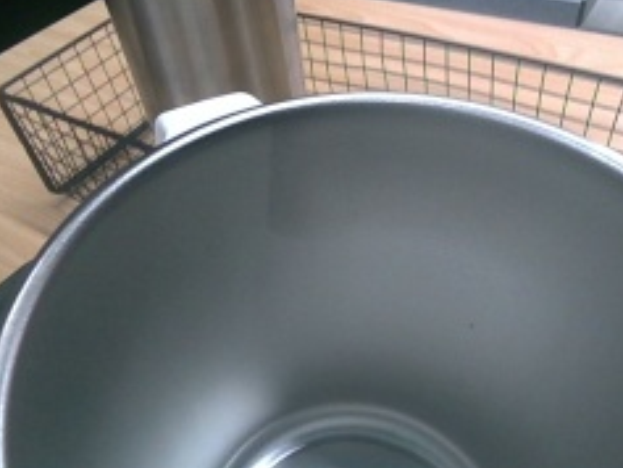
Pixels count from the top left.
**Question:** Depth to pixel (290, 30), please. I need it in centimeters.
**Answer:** The camera is 28 cm from pixel (290, 30).

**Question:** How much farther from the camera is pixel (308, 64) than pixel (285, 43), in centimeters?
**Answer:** 18 cm.

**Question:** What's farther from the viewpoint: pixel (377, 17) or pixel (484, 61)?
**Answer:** Pixel (377, 17) is the farther one.

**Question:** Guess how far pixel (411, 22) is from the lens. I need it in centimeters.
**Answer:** That's 49 cm.

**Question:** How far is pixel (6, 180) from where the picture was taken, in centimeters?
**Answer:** Pixel (6, 180) sits about 40 cm away.

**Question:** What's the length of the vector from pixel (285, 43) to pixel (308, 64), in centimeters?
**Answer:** Around 18 cm.

